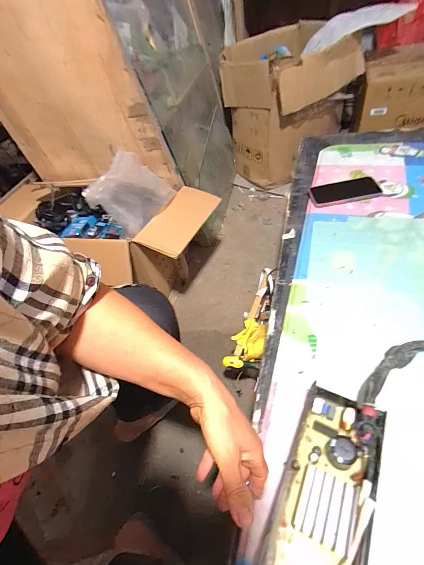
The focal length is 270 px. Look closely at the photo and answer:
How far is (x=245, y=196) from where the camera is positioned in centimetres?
122.9

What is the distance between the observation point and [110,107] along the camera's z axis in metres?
0.673

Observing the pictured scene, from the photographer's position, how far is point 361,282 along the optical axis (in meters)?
0.506

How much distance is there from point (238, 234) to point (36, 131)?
73.1cm

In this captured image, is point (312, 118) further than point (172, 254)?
Yes

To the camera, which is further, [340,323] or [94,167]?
[94,167]

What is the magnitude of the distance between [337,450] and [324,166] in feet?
2.277

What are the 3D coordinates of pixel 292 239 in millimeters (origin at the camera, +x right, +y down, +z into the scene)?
(184, -100, 620)

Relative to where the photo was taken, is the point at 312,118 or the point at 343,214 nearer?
the point at 343,214

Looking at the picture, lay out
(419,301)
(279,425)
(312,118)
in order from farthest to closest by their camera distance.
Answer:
1. (312,118)
2. (419,301)
3. (279,425)

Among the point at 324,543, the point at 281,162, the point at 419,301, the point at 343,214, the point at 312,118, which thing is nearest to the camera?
the point at 324,543

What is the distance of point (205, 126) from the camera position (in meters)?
1.110

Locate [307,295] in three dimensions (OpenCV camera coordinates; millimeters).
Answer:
(178, 22, 511)

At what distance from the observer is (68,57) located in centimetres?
60.3

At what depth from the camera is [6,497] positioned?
0.214 m

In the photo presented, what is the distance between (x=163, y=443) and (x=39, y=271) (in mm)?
599

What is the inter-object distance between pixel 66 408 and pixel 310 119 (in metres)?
1.128

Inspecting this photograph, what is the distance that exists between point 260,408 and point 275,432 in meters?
0.039

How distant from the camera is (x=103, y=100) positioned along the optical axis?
2.171ft

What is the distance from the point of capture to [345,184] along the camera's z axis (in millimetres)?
672

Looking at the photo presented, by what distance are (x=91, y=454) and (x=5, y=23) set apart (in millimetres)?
1003

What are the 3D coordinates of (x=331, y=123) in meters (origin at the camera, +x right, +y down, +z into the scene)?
(0.471, -0.629, 1.060)

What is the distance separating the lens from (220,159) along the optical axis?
1.100 meters
